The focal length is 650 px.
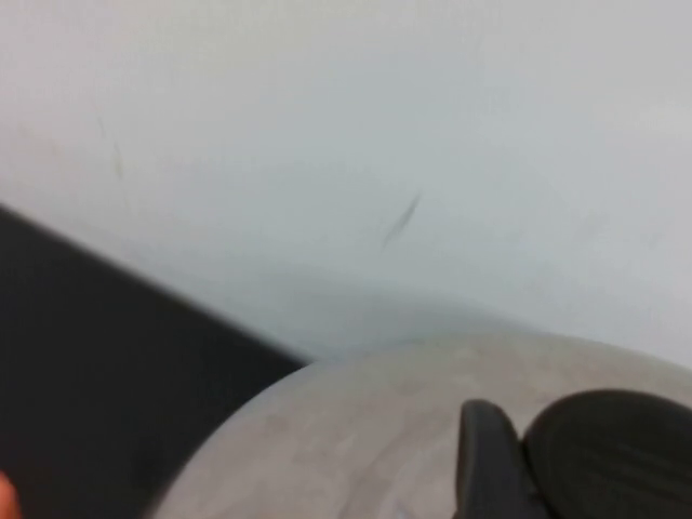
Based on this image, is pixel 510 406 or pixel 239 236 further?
pixel 239 236

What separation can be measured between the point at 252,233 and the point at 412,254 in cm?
7.2

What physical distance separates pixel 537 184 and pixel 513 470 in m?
0.148

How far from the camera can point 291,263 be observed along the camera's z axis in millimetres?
282

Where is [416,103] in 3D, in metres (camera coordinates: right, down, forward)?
(0.024, -0.057, 0.220)

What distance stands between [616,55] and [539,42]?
0.022 m

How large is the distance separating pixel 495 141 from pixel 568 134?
0.023 m

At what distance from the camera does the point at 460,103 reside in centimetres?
21.4

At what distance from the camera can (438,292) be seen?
0.858 feet

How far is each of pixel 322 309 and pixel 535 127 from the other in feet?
0.406

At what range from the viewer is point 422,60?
0.694 ft

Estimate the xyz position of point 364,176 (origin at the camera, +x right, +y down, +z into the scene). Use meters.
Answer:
(0.008, -0.036, 0.244)

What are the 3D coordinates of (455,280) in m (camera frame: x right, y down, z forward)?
(0.044, 0.003, 0.255)

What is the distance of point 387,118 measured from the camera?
0.228 metres

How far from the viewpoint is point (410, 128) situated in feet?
0.742

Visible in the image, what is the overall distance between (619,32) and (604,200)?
0.174 feet

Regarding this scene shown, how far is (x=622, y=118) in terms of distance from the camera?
199 millimetres

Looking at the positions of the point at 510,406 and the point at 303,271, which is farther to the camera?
the point at 303,271

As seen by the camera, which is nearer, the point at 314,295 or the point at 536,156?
the point at 536,156

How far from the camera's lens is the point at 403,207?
245 mm

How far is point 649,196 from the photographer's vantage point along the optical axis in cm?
20.9
